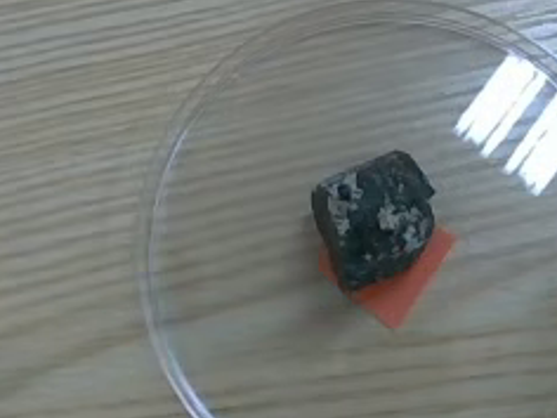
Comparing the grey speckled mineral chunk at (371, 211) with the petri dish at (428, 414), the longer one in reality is the petri dish.
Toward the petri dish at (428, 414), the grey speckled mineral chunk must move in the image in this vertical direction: down.
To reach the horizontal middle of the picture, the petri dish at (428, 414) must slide left.
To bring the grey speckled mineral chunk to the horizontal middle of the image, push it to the left.
